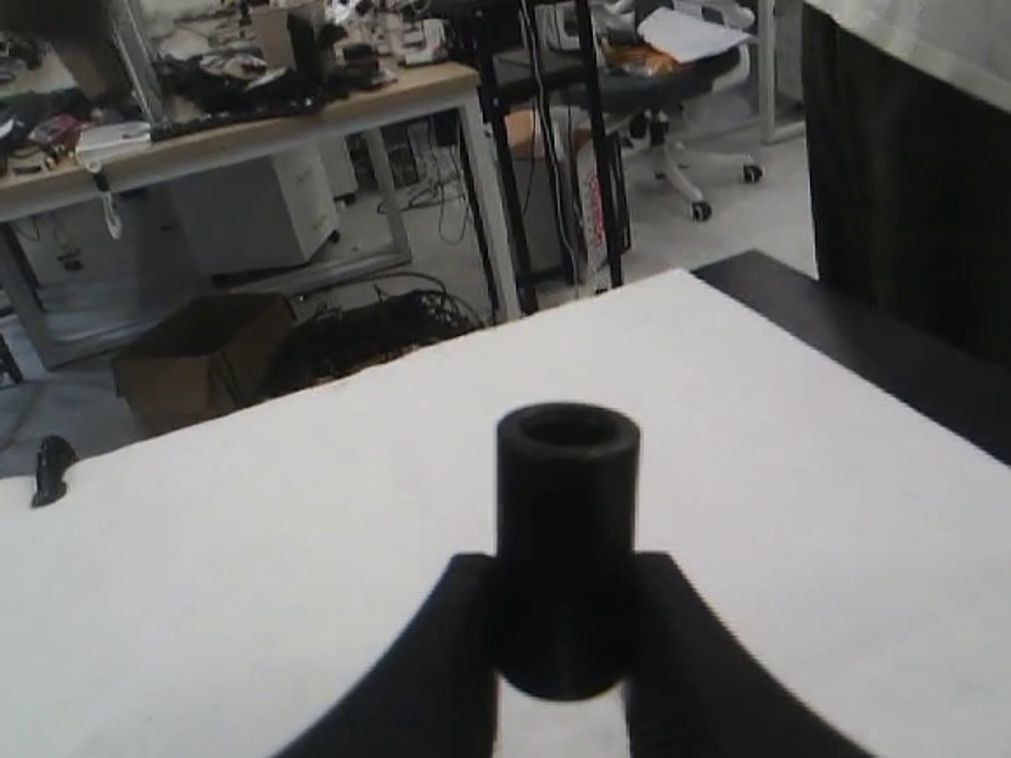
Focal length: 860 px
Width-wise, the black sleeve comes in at 1.7 centimeters.
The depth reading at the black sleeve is 10.1 centimeters.
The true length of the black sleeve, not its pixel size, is 3.8 centimeters.
